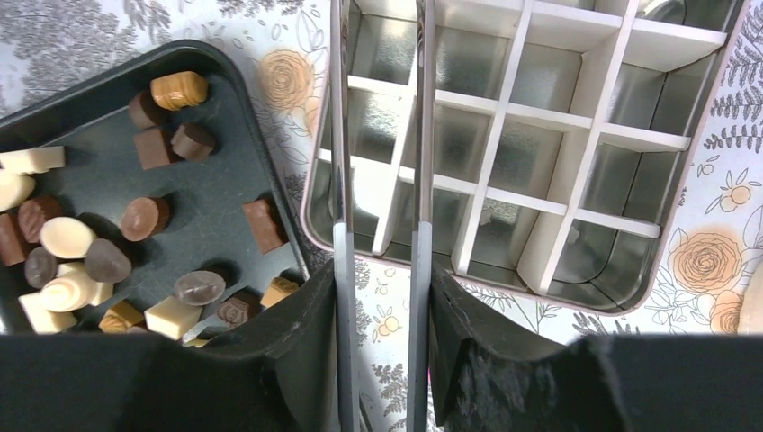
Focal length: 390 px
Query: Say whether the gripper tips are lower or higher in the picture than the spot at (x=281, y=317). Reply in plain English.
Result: The gripper tips are higher in the picture.
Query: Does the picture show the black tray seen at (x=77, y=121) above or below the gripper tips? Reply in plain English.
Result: In the picture, the black tray seen at (x=77, y=121) is above the gripper tips.
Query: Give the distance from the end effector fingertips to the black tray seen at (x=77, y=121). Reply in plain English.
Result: Something like 26.5 centimetres.
